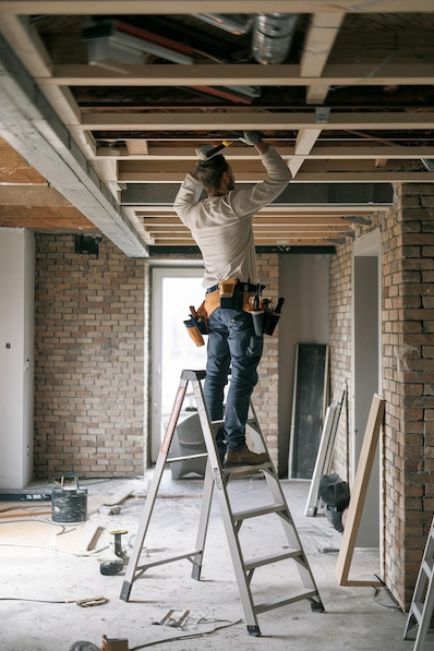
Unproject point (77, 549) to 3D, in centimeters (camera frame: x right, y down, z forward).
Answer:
(-112, 180, 599)

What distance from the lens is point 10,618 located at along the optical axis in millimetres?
4572

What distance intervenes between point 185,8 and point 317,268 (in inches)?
285

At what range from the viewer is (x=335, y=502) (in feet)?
21.7

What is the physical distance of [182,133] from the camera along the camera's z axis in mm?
3507

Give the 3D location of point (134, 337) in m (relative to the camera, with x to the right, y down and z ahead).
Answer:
(-0.98, 0.14, 8.89)

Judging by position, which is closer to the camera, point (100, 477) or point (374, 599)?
point (374, 599)

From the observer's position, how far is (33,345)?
879 centimetres

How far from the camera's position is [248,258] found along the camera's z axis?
396 centimetres

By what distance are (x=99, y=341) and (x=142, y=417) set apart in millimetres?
1034

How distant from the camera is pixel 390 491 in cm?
500

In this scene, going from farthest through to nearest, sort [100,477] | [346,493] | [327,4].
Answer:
1. [100,477]
2. [346,493]
3. [327,4]

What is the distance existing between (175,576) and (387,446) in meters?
1.80

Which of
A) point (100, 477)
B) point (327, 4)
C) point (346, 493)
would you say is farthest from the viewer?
point (100, 477)

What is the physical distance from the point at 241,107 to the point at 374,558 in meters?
4.10

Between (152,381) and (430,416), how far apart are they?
17.3 ft

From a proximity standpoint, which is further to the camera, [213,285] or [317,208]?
[317,208]

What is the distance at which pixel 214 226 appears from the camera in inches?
152

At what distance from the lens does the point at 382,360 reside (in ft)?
17.4

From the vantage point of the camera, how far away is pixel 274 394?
8.85m

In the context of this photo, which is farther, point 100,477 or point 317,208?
point 100,477

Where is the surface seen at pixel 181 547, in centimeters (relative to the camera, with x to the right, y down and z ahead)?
(-29, 181, 608)

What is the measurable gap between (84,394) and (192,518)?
2.49m
